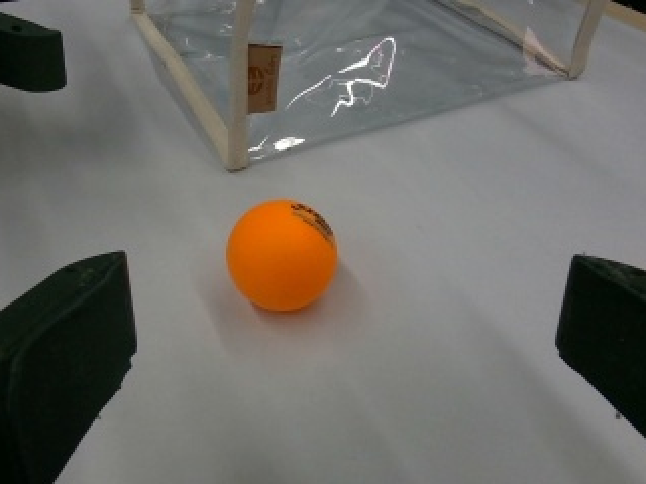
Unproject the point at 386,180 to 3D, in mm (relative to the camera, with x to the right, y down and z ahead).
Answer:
(32, -31, 221)

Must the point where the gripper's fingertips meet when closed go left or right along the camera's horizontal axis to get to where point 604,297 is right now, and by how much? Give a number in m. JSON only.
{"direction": "right", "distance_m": 0.045}

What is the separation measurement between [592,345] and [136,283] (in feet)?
0.50

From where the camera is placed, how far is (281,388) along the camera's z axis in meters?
0.15

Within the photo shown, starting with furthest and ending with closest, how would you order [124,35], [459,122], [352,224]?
[124,35] → [459,122] → [352,224]

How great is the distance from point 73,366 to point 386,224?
0.15 meters

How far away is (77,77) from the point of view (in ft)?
0.89

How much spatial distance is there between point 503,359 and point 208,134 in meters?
0.18

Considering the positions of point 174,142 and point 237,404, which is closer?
point 237,404

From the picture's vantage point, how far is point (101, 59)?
0.29 metres

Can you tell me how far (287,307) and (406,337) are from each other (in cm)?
4.5

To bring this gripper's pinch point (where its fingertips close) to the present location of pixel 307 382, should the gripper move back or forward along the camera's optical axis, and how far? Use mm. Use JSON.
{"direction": "forward", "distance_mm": 36}

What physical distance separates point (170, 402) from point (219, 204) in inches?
3.67

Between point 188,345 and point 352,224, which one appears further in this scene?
point 352,224

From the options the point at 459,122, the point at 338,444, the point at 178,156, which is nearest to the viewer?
the point at 338,444

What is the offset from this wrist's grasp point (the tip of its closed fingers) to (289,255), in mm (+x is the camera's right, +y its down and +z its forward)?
(-16, -2, 30)

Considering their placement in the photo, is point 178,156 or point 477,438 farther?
point 178,156

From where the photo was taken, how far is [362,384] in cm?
14.9

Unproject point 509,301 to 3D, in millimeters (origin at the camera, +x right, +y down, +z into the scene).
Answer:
(74, 24, 175)

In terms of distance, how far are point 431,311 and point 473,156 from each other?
106 mm

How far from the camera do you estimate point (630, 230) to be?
0.673 feet

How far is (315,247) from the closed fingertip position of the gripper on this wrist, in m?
0.04

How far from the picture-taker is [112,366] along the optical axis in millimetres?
74

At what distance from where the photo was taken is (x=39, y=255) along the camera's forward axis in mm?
178

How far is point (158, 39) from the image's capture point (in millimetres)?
295

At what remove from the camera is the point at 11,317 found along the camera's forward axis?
60 millimetres

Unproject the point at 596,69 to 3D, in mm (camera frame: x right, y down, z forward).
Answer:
(190, -120, 310)
